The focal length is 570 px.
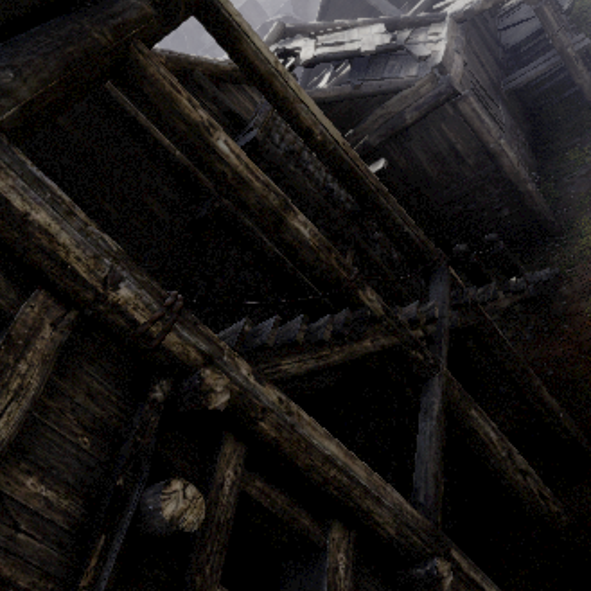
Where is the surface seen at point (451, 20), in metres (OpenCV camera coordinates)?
(4.65, -8.09, 18.61)

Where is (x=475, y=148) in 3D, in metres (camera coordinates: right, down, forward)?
(4.67, -3.74, 15.82)

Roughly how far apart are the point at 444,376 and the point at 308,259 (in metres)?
2.31

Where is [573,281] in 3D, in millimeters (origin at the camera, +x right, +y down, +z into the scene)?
(6846, -268, 14584)

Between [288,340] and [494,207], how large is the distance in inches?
514

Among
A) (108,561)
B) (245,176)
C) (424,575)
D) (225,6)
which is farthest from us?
(225,6)

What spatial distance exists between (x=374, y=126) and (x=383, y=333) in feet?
36.1

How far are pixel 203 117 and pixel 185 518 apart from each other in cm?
376

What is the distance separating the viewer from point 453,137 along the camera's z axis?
622 inches

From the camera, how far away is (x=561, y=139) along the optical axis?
20.1m

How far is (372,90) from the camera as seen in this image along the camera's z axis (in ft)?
51.6

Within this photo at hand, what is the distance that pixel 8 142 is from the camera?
11.9 feet

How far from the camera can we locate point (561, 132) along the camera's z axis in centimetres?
2045

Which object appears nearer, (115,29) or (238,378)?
(238,378)

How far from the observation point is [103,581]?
2.74 metres

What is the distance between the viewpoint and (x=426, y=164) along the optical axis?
1634 centimetres

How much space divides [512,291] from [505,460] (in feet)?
14.5

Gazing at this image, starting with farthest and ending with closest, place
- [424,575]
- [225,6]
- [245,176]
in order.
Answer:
1. [225,6]
2. [245,176]
3. [424,575]

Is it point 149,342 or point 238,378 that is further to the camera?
point 238,378

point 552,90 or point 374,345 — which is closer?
point 374,345

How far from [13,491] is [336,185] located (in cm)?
1068

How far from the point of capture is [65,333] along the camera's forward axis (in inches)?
138

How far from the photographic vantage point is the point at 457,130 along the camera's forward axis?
1569 centimetres
